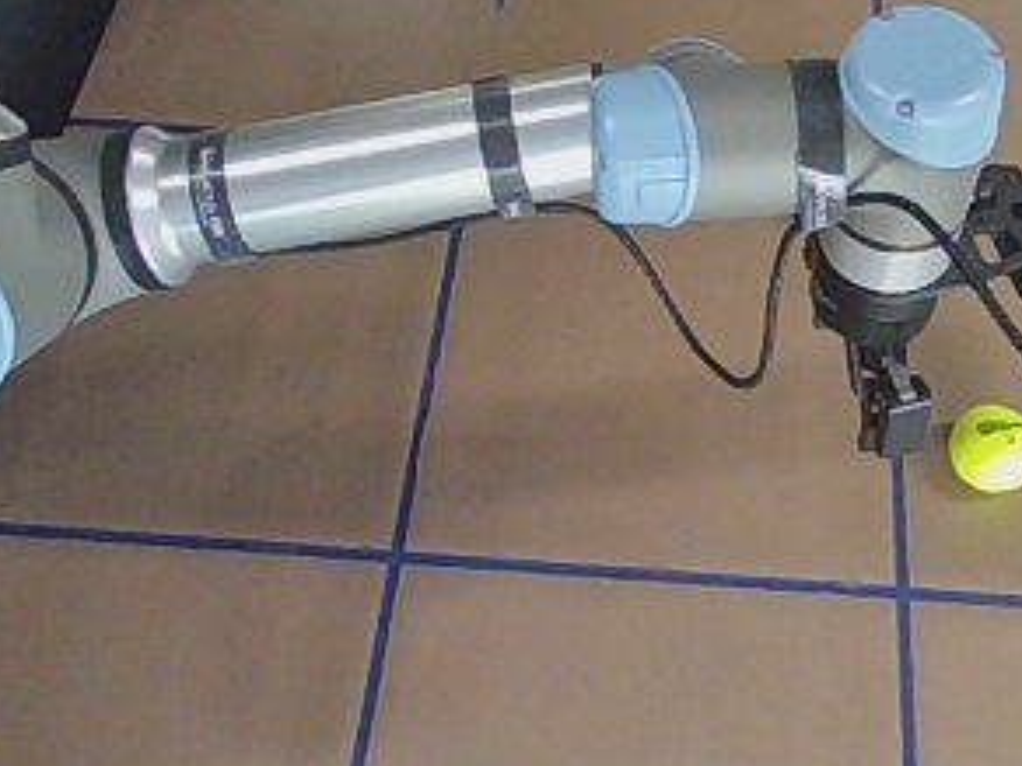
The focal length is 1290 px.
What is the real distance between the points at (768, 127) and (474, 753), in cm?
58.2
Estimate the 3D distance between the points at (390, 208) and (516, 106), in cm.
9.3
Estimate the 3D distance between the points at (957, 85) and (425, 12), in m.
0.87
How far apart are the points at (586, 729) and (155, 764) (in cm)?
31.2
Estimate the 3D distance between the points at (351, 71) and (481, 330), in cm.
33.5
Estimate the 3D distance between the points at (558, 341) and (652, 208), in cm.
53.7
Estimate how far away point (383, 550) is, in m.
1.02
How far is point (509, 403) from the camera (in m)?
1.10
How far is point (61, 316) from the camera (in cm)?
66.2
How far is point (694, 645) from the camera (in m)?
0.98
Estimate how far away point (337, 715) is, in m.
0.95
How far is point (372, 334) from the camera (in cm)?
113.3
